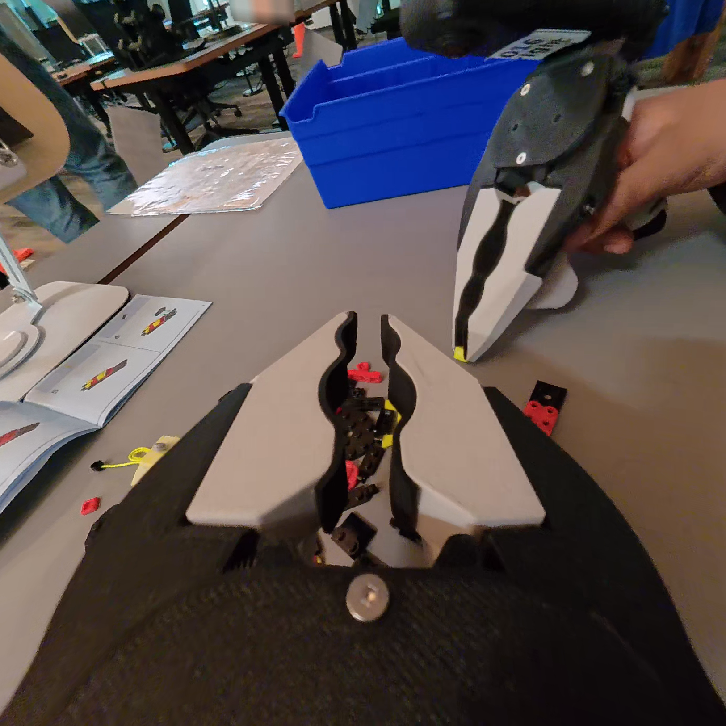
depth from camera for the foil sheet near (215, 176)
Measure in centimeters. Roughly 56.2 centimetres from the viewpoint.
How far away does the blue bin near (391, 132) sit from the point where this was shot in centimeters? Somewhere near 32.9 centimetres.
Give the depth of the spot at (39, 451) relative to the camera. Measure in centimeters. Somewhere near 24.1 centimetres.
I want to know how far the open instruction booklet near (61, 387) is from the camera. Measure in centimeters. The camera is 30.6 centimetres from the open instruction booklet near (61, 387).
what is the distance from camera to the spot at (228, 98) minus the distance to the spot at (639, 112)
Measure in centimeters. Depth difference is 415.2 centimetres.
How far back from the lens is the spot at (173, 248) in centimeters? The depth is 43.5 centimetres.
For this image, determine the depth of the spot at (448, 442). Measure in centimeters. 7.9 centimetres from the camera.
